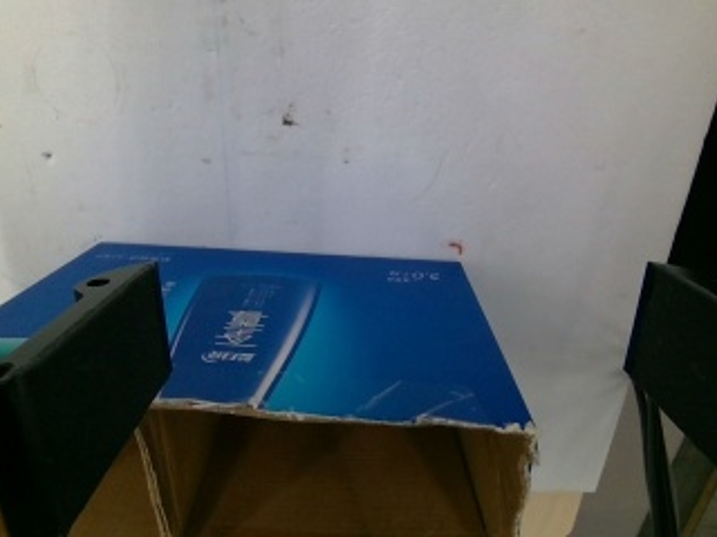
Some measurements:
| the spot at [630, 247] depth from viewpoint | 33.0 cm |
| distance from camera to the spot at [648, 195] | 31.6 cm |
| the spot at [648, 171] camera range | 31.0 cm |
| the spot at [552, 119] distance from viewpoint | 29.8 cm |
